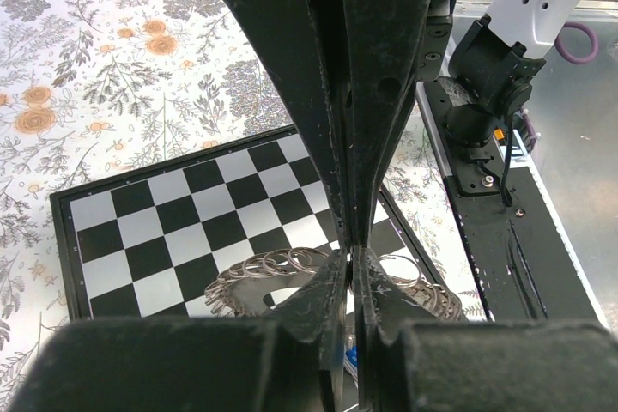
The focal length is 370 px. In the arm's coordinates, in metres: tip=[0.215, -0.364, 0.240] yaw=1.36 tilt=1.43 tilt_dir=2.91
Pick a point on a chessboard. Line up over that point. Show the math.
Chessboard: at (159, 225)
Where the gripper would land: (329, 358)
Offset right in the picture ≈ -0.173 m
Offset up in the picture ≈ 0.113 m
Picture right, in the arm's axes = (cos(yaw), sin(yaw)) = (cos(1.36), sin(1.36)) = (0.209, 0.978)
Picture up, in the arm's axes = (-sin(yaw), cos(yaw)) = (-0.978, 0.209)
Move = offset right × picture right + offset up × picture up = -0.173 × (0.209, 0.978) + 0.113 × (-0.978, 0.209) = (-0.147, -0.146) m
Goal = tip + move = (0.215, -0.364) + (-0.147, -0.146) = (0.068, -0.510) m
Length of the move = √((-0.147)² + (-0.146)²) = 0.207 m
Lined up before moving (within 0.02 m)? 0.207 ≥ 0.02, so no
